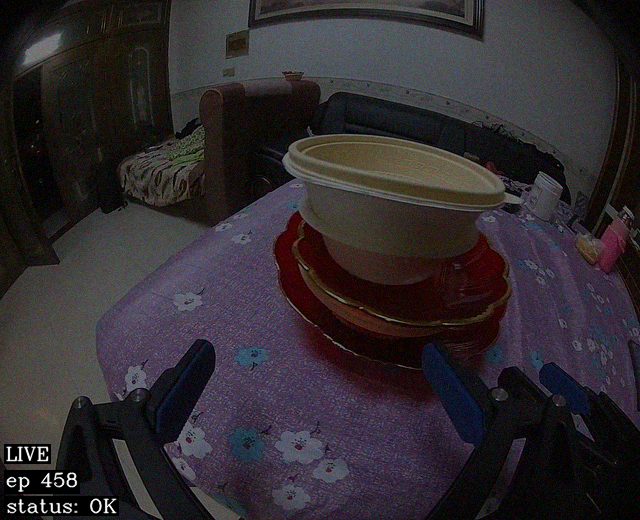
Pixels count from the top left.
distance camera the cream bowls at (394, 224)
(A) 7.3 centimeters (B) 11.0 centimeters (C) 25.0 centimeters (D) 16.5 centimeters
(B)
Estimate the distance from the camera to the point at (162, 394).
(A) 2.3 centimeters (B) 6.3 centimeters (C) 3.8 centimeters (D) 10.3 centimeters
(B)
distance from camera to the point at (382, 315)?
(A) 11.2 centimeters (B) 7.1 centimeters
(A)
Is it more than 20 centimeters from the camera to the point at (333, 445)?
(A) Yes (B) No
(B)
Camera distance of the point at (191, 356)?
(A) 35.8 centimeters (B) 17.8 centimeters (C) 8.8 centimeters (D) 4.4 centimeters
(C)
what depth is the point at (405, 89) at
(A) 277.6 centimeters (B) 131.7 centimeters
(B)
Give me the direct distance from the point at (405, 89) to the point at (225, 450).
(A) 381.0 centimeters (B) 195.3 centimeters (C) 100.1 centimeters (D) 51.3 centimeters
(B)
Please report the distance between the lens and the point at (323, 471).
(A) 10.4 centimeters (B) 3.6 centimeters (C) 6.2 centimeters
(A)
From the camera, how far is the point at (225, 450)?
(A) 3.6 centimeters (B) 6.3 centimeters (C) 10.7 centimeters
(C)
